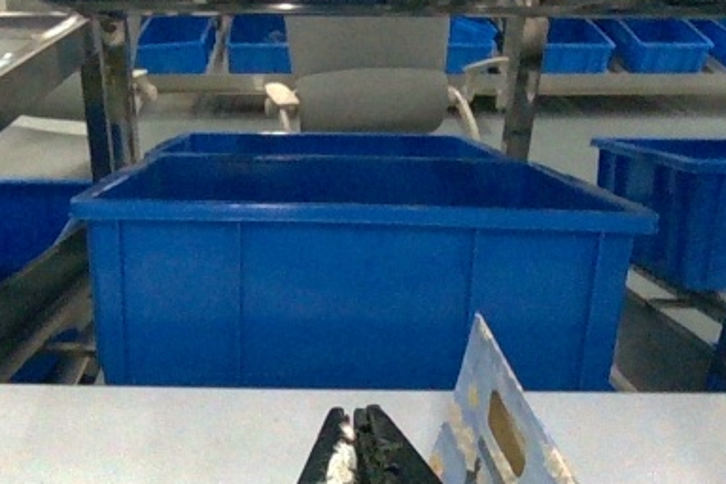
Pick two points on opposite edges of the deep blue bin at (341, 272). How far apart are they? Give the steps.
Physical size ~ 43.8 cm
Edges: (92, 268), (625, 278)
Size in pixels = sqrt((625 - 92)**2 + (278 - 268)**2) = 533 px
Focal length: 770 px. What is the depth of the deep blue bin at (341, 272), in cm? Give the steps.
Distance = focal length * physical size / size in pixels = 770 * 43.8 / 533 = 63.3 cm
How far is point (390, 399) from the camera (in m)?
0.57
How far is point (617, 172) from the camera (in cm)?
113.2
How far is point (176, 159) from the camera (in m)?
0.93
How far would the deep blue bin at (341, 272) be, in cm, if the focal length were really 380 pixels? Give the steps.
Distance = focal length * physical size / size in pixels = 380 * 43.8 / 533 = 31.2 cm
